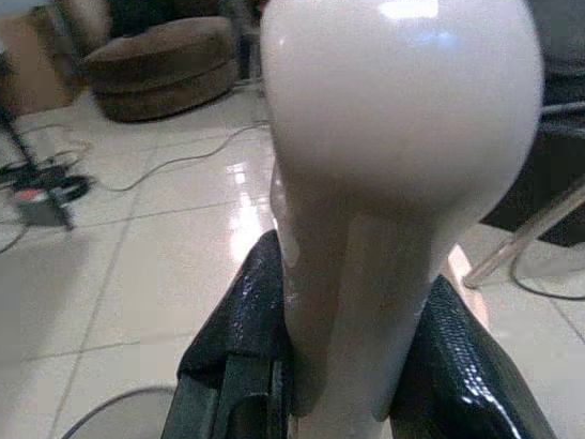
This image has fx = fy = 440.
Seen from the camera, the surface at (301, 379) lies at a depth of 2.7 inches.
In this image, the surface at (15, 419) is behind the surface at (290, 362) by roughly 31.0 inches.
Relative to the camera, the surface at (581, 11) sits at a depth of 33.7 inches.
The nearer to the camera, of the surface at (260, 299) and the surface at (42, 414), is the surface at (260, 299).
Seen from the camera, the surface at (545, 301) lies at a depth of 35.6 inches.
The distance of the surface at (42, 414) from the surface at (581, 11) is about 51.8 inches.
